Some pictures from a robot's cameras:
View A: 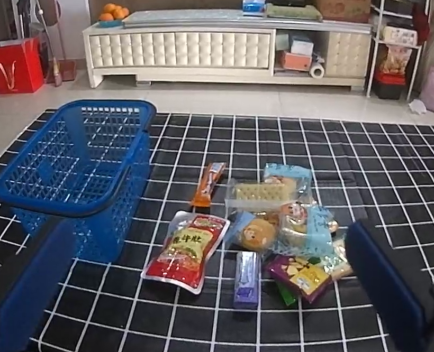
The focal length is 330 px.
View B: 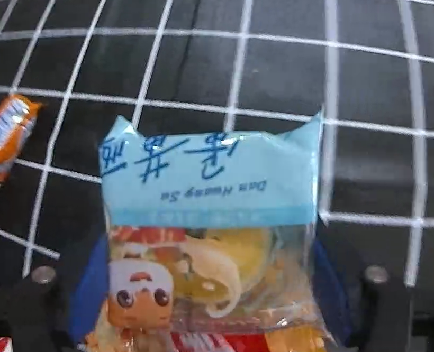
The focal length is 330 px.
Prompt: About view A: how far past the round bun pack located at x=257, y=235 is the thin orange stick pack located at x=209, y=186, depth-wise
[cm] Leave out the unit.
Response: 8.9

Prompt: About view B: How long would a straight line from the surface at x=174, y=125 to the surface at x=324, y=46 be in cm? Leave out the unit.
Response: 9.1

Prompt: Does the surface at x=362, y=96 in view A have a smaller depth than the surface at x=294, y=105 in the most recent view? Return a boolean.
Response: False

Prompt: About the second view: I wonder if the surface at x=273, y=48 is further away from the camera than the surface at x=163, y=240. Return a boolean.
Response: True

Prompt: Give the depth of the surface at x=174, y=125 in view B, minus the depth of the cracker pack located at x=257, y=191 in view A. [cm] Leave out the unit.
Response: -31.6

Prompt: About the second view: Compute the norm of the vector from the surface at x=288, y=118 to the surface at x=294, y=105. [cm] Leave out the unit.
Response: 0.7

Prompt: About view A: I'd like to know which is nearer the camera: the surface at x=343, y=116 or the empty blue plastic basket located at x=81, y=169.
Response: empty blue plastic basket located at x=81, y=169

